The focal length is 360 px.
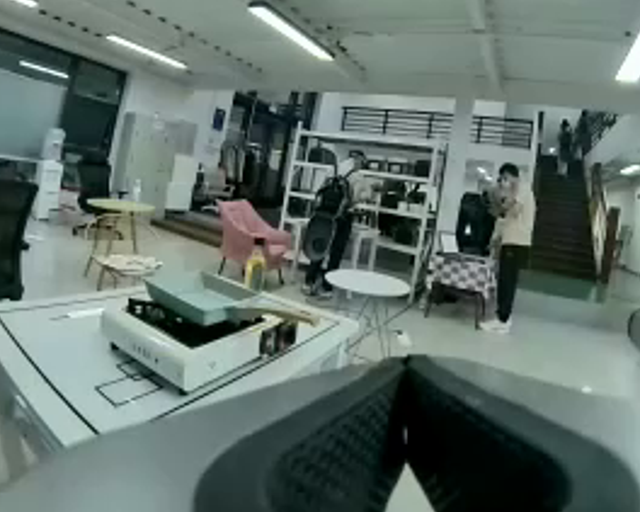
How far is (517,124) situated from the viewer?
424.0 centimetres

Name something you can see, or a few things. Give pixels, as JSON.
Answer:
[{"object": "pan", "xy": [197, 299]}]

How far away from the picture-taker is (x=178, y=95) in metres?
5.01

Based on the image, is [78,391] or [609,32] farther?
[609,32]

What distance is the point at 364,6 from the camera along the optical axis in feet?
9.17

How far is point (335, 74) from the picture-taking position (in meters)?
4.47

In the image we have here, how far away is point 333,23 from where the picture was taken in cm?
327.5

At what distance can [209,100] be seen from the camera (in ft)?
16.97

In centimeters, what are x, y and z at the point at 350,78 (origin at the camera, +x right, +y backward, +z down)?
(34.1, -440.0, -229.8)

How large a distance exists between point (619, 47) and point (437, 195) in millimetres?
2531

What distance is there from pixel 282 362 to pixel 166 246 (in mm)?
4502

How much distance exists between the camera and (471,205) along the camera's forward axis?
453.1 cm

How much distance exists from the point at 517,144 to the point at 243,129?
12.730 feet

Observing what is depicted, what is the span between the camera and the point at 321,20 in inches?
128.91

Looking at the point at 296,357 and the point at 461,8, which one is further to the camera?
the point at 461,8

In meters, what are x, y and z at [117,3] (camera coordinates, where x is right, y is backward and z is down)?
(-2.445, -3.411, -2.699)

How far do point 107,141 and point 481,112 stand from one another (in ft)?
17.95

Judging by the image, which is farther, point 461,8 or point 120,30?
point 120,30
